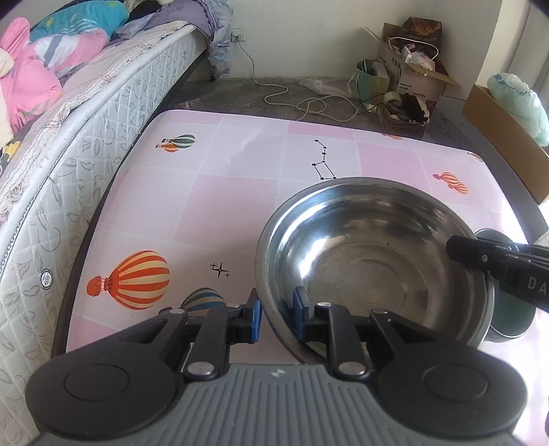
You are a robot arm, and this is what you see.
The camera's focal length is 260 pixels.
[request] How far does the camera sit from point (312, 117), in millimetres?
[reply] 1181 millimetres or so.
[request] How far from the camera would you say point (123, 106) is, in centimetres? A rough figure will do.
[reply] Around 57 centimetres.
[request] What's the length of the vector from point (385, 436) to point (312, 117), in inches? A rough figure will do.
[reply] Around 52 inches.
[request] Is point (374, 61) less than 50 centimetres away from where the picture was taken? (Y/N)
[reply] N
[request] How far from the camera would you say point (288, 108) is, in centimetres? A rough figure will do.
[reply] Estimated at 123 centimetres.
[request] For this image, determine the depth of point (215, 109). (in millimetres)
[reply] Close to 1213 millimetres.
